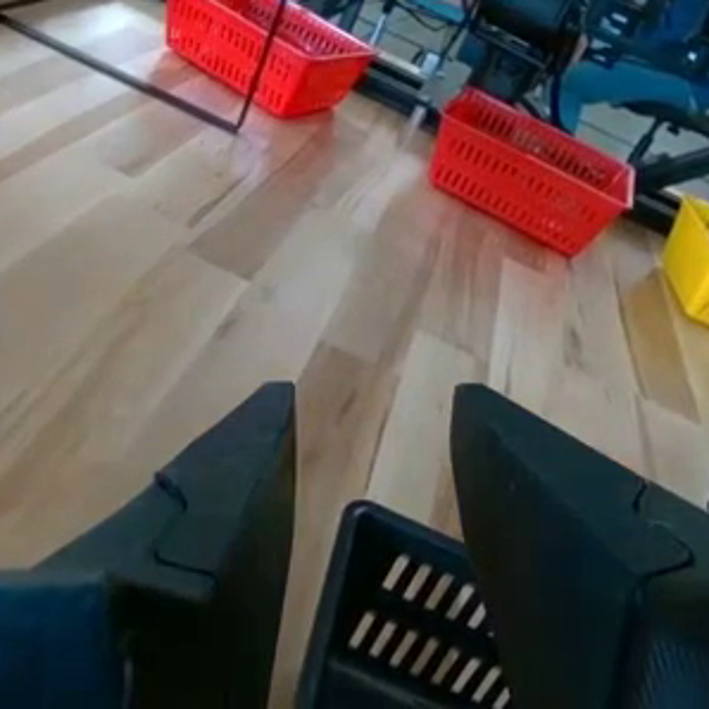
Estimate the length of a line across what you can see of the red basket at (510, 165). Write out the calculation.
Actual span ≈ 13.9 cm
Opposite edges: (442, 131), (614, 218)
Apparent span = sqrt((614 - 442)^2 + (218 - 131)^2) = 193 px
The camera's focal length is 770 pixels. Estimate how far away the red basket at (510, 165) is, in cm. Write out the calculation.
Distance = focal length * actual span / apparent span = 770 * 13.9 / 193 = 55.5 cm
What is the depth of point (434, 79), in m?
0.759
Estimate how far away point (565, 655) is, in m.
0.072
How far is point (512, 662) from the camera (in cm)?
8.4
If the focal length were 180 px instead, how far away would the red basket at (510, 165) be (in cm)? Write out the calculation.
Distance = focal length * actual span / apparent span = 180 * 13.9 / 193 = 13.0 cm
